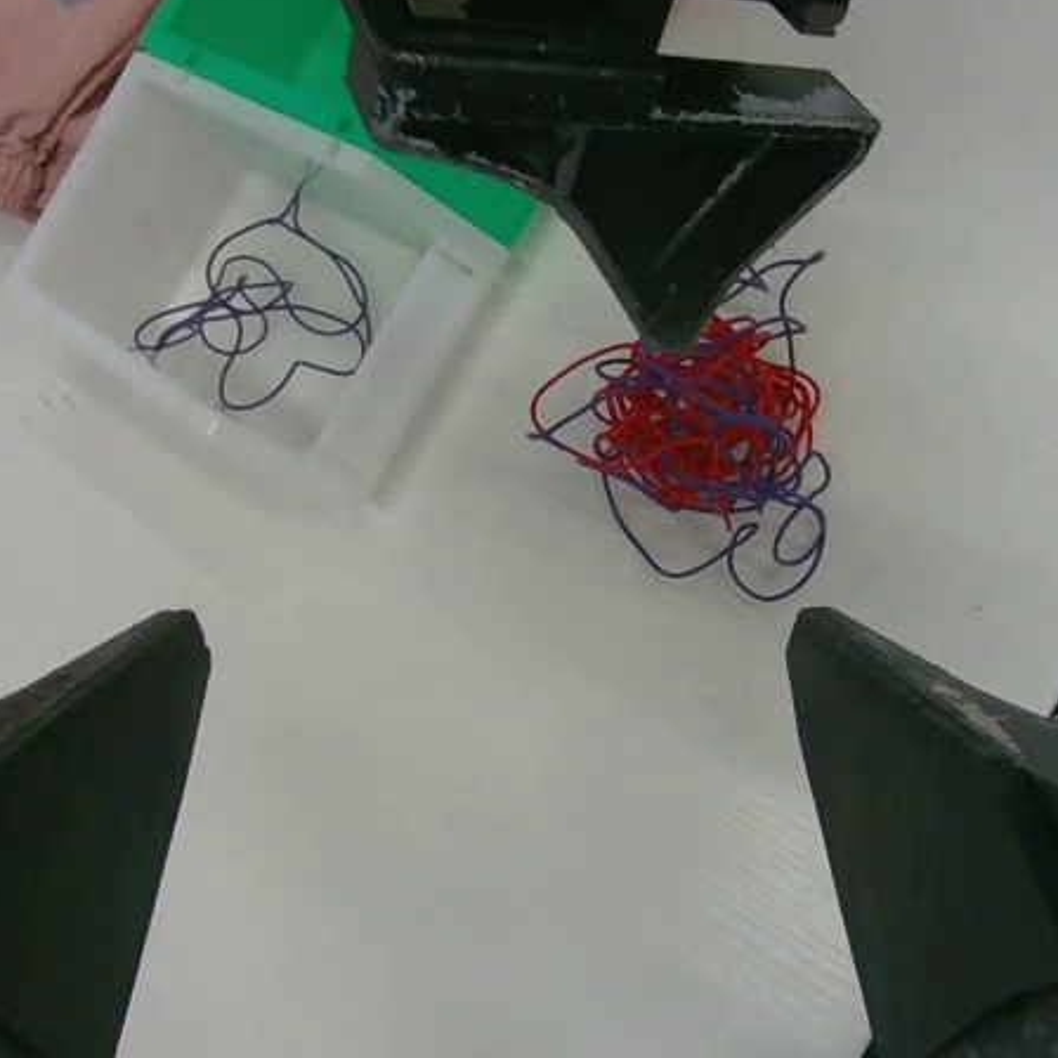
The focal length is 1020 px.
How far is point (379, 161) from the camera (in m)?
0.371
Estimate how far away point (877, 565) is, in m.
0.349
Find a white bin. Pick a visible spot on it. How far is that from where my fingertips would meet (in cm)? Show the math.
Where the fingertips would meet: at (494, 622), depth ~ 14.9 cm
White bin: at (194, 159), depth ~ 46.5 cm
Ahead = object depth - fingertip depth = 46.5 - 14.9 = 31.6 cm
Right of the fingertips ~ -14.1 cm
Down from the fingertips ~ -17.2 cm
Straight-line distance = sqrt(ahead**2 + right**2 + down**2) = sqrt(31.6**2 + (-14.1)**2 + (-17.2)**2) = 38.6 cm
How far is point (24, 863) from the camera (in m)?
0.093
